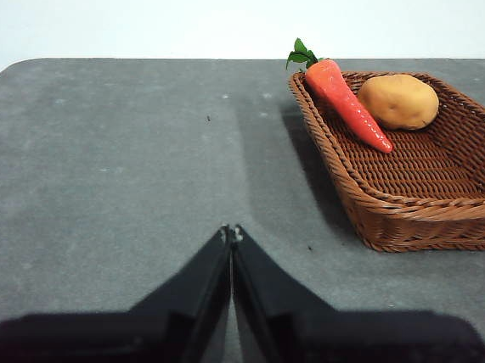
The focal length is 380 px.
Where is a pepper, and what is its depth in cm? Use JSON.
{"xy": [324, 78], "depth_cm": 45.2}
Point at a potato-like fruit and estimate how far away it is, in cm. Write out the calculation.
Location: (401, 102)
Edges: (398, 75), (398, 128)
Span in the image = 128 - 75 = 53 px
Physical span ≈ 6.3 cm
Depth = focal length * physical span / span in the image = 380 * 6.3 / 53 = 45.2 cm
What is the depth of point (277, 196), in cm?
36.5
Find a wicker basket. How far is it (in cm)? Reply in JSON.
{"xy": [420, 206], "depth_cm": 25.3}
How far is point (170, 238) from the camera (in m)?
0.311
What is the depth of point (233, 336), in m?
0.241
